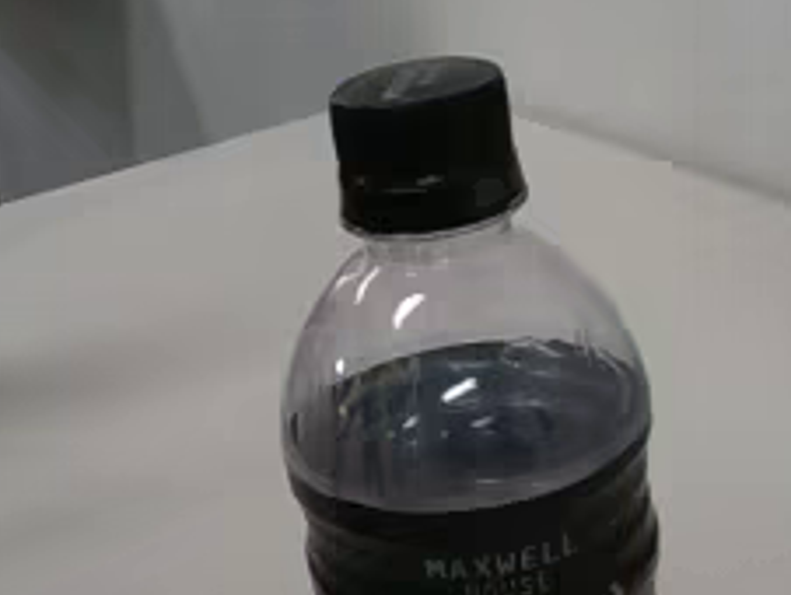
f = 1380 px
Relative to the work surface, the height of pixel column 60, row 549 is 0.000 meters.
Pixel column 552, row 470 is 0.121 meters above the work surface.
